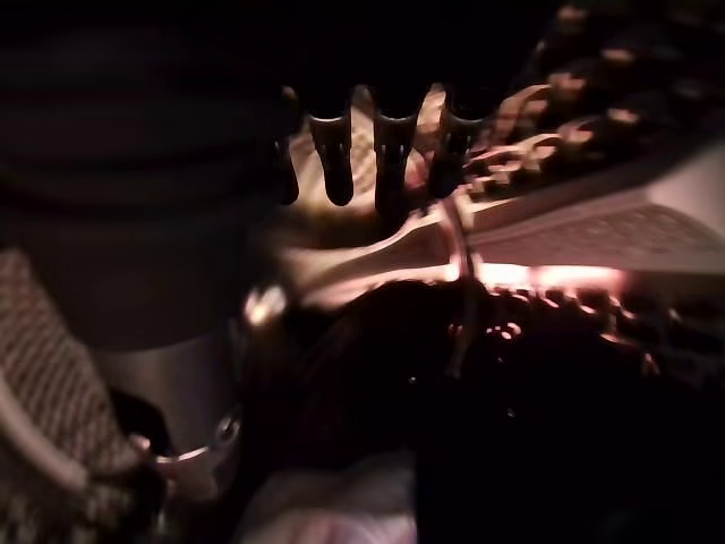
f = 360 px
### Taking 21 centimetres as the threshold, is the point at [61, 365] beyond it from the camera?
No

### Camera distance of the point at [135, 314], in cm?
7.3 centimetres

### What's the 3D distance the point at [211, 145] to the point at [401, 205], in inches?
4.0 inches

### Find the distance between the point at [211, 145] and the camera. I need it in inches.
2.2 inches

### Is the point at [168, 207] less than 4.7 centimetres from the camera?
No

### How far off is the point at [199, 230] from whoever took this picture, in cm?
6.6 centimetres

